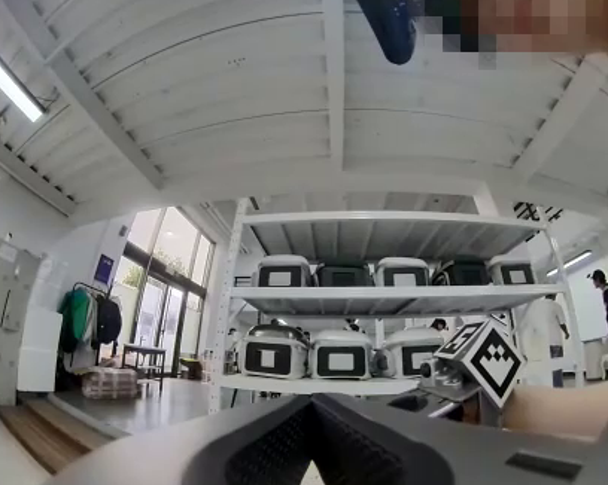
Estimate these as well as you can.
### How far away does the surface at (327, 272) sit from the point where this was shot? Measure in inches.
45.4 in

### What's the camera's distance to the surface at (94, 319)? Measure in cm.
222.2 cm

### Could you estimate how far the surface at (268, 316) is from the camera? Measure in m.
1.492 m

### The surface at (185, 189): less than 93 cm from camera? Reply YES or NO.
NO

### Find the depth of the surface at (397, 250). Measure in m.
1.489 m

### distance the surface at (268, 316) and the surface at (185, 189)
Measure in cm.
163.1 cm

